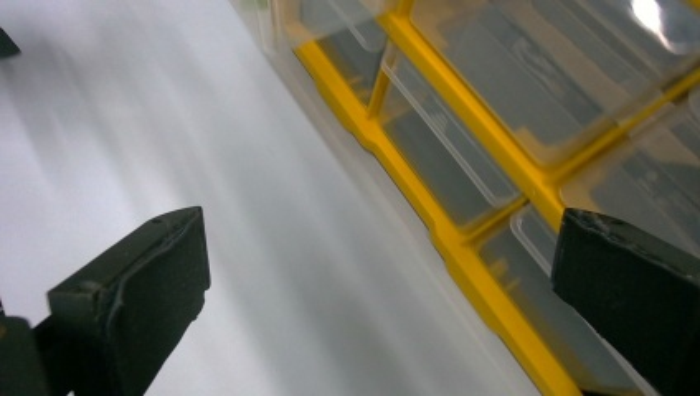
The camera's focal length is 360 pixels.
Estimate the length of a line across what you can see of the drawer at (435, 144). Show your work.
True span ≈ 10.7 cm
Endpoints: (389, 88), (490, 212)
Apparent span = √((490 - 389)² + (212 - 88)²) = 160 px
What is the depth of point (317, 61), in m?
0.310
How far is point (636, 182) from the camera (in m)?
0.139
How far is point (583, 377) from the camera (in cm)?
21.4
